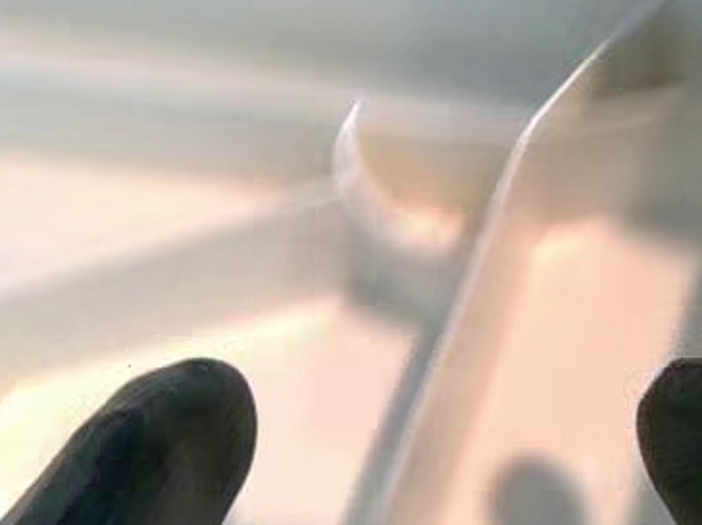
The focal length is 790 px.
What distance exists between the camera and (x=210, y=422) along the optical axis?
3.45 inches

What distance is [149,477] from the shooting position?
0.233 feet

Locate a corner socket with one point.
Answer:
[416,202]

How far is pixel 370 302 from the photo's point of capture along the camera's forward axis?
162 millimetres

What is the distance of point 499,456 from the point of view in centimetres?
13.2

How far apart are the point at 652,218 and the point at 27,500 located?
129mm

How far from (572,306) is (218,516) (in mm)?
86

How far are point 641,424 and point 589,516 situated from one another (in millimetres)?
32

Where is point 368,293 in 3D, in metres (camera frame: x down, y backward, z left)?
(0.007, -0.163, -0.004)

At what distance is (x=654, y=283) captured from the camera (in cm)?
14.9

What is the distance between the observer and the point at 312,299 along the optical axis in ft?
0.54

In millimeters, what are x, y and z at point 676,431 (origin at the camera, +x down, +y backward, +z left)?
(20, -89, -39)

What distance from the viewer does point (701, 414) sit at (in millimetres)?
85

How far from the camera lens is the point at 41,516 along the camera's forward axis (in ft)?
0.21
